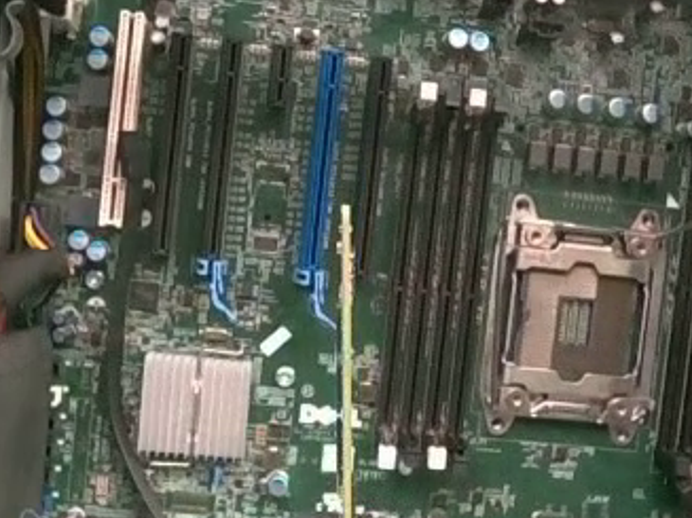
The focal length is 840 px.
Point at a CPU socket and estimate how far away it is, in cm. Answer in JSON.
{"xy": [576, 292], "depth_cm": 35.9}
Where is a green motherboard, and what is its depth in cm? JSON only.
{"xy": [576, 85], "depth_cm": 35.9}
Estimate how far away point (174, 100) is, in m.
0.338
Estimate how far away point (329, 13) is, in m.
0.350
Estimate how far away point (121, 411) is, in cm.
34.4
